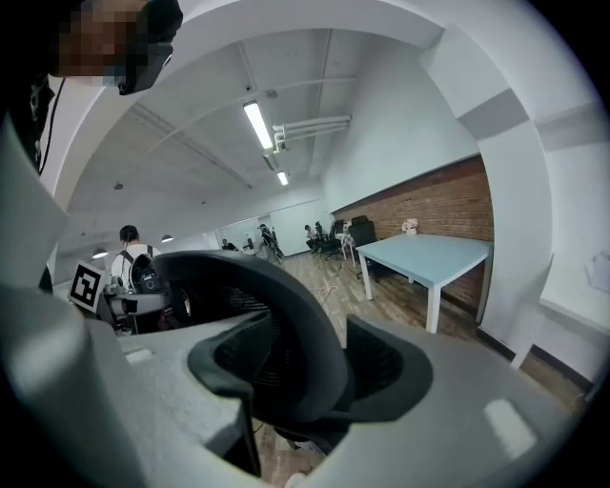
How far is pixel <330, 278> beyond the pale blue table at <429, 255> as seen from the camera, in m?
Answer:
Something like 2.09 m.
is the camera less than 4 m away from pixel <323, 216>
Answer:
No
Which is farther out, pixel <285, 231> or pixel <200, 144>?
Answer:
The farther one is pixel <285, 231>.
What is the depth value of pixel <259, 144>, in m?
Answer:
That's 3.13 m.
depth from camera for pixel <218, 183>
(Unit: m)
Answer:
The camera is 4.58 m from pixel <218, 183>.
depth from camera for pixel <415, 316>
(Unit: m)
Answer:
It's about 1.26 m away.
